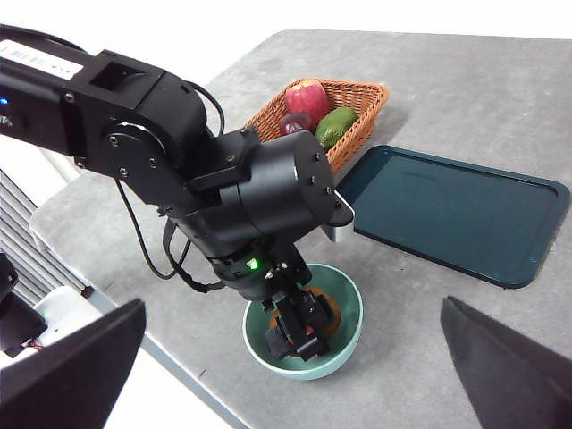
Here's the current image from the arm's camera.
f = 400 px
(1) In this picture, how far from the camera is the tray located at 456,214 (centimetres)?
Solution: 48.8 cm
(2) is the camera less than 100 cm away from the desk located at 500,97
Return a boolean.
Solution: true
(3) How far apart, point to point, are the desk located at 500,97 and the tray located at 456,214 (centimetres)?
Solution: 25.8 cm
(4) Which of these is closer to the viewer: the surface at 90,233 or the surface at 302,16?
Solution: the surface at 90,233
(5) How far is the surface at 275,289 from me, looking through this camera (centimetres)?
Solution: 33.8 cm
